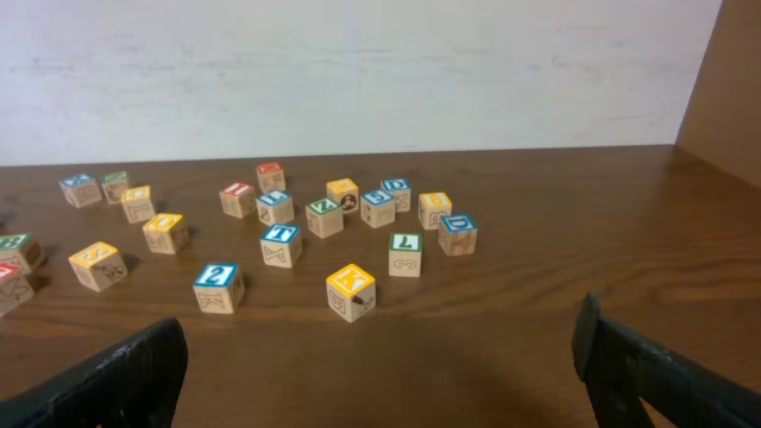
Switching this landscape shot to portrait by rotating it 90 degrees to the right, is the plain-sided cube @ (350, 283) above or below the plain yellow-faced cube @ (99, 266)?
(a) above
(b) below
b
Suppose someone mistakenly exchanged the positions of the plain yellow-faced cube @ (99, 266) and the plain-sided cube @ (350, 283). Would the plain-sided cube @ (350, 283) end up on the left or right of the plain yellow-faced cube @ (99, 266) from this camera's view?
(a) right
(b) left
b
